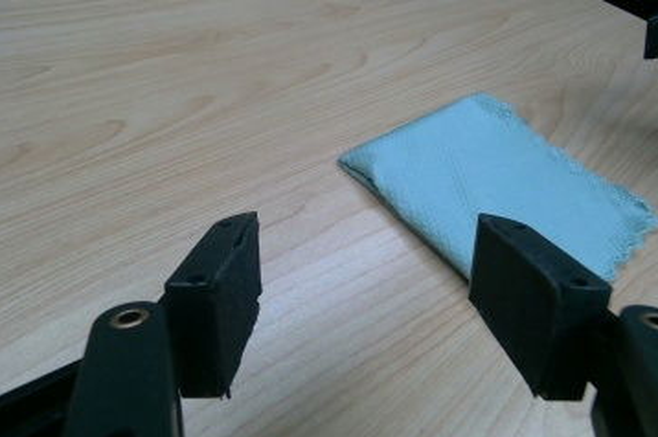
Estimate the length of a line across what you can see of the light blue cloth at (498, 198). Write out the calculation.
True size ≈ 12.6 cm
Endpoints: (400, 128), (613, 280)
Size in pixels = √((613 − 400)² + (280 − 128)²) = 262 px
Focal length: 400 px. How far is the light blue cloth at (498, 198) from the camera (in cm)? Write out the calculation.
Depth = focal length × true size ÷ size in pixels = 400 × 12.6 ÷ 262 = 19.2 cm
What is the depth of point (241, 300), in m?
0.083
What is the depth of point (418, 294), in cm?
16.6
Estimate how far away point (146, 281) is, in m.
0.152
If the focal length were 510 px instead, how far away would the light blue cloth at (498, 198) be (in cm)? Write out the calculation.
Depth = focal length × true size ÷ size in pixels = 510 × 12.6 ÷ 262 = 24.5 cm
